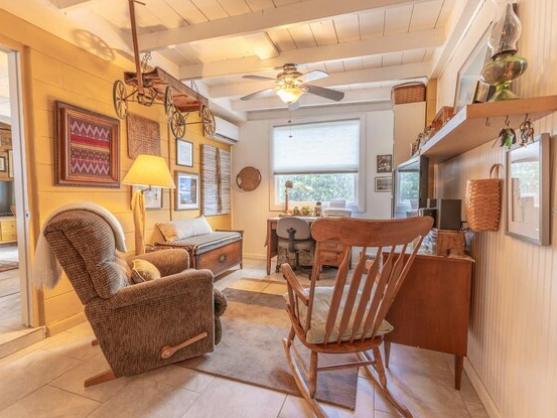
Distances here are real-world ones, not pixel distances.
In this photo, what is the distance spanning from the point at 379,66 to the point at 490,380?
3145 mm

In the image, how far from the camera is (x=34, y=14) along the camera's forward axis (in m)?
2.04

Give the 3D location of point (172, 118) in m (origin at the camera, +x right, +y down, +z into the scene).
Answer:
(-1.01, -0.87, 2.66)

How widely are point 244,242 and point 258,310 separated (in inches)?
99.1

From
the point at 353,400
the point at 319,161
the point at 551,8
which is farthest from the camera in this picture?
the point at 319,161

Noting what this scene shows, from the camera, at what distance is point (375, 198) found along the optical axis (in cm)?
441

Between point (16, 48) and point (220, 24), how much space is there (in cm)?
150

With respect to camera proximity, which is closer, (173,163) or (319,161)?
(173,163)

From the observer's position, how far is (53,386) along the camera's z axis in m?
1.61

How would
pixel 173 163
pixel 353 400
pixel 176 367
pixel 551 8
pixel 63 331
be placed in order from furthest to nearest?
1. pixel 173 163
2. pixel 63 331
3. pixel 176 367
4. pixel 353 400
5. pixel 551 8

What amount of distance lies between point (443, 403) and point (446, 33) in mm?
2773

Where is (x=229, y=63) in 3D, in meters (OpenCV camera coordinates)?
(-0.56, -1.64, 3.14)

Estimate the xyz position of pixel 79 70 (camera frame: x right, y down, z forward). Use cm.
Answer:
(-172, -120, 239)

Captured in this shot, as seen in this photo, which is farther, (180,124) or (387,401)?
(180,124)

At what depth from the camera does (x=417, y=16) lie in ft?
7.68

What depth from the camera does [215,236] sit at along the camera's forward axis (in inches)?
145

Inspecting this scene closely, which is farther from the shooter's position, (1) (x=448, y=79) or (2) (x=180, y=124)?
(2) (x=180, y=124)

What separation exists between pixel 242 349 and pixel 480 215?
1741 millimetres

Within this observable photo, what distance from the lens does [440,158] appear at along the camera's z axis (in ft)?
7.43

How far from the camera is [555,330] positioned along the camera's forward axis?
3.20 ft

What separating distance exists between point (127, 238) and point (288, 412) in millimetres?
2375

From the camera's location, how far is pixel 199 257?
3130mm

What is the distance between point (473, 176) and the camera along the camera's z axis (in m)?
1.76
